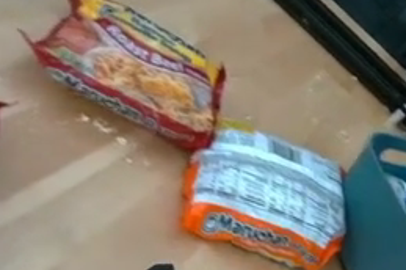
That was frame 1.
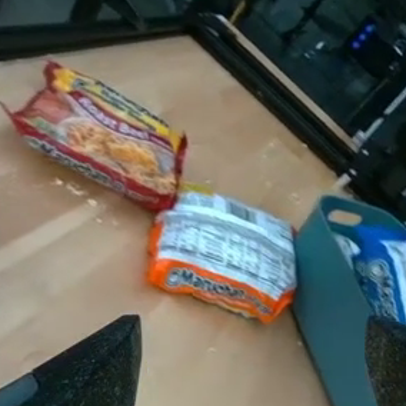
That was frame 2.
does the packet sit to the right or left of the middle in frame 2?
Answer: Left
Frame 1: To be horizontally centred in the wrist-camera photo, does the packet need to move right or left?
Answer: Right
